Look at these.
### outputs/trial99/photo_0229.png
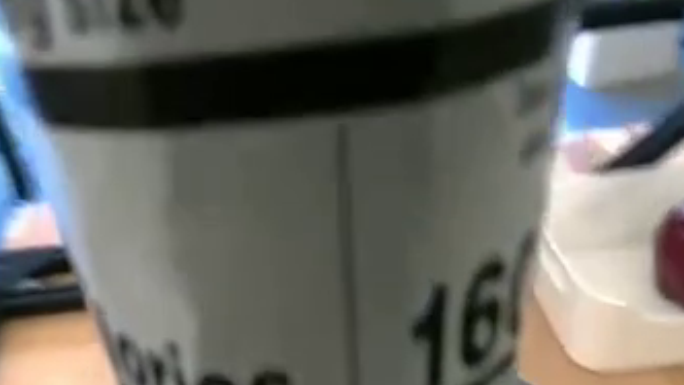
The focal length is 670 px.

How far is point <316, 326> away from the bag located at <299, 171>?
1.1 cm.

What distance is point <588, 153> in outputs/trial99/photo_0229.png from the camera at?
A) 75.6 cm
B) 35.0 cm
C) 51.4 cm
A

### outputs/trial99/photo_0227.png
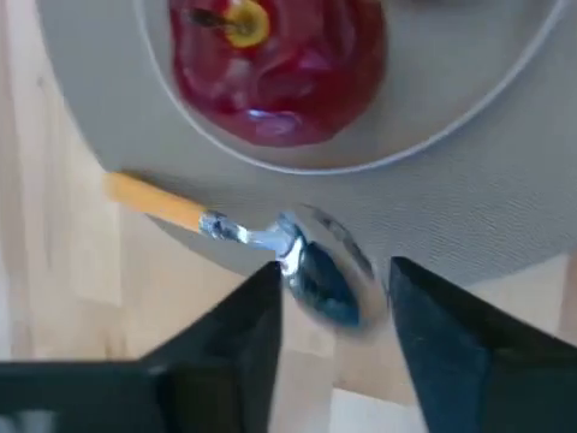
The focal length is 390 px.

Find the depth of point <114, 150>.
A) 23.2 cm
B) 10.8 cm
A

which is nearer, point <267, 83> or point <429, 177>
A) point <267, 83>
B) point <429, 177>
A

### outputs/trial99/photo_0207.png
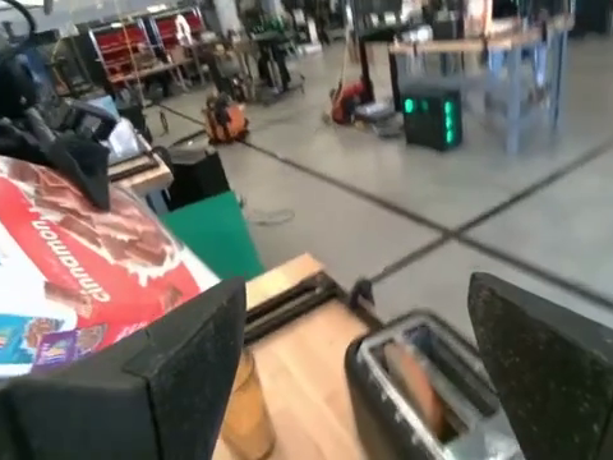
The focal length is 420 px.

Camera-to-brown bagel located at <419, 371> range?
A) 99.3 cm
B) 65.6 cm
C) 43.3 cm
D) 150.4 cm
C

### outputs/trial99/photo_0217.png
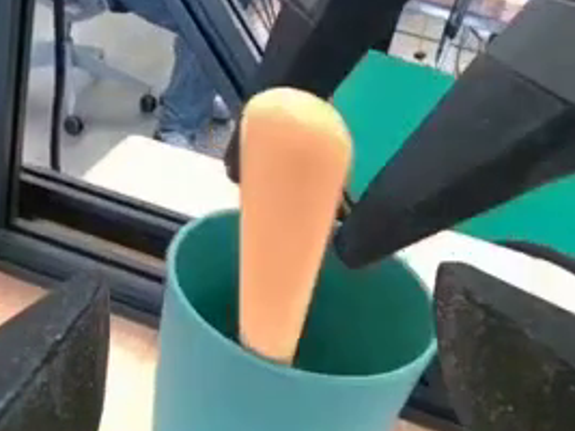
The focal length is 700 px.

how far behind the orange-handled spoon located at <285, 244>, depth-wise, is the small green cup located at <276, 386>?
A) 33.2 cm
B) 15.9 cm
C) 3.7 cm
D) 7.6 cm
C

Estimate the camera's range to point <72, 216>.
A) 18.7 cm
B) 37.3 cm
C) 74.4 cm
B

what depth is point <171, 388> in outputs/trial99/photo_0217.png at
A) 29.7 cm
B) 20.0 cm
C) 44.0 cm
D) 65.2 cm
B

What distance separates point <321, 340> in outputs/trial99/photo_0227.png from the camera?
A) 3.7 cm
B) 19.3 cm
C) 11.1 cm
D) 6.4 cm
B

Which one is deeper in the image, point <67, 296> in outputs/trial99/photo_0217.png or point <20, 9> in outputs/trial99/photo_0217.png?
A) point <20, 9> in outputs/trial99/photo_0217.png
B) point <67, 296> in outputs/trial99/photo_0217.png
A

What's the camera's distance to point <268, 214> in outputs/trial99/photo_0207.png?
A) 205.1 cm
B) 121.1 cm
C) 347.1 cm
C

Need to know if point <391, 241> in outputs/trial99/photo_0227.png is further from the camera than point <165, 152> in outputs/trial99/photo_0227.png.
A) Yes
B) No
B

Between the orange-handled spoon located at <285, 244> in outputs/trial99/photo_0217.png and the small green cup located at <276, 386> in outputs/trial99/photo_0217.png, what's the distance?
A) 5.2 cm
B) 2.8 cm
A

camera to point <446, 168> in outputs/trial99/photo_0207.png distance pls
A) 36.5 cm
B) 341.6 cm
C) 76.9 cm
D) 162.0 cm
B

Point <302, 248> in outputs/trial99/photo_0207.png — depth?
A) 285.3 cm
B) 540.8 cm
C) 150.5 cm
A

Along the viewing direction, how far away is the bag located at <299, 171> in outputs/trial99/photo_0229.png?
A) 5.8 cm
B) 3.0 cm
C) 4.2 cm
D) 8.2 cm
C

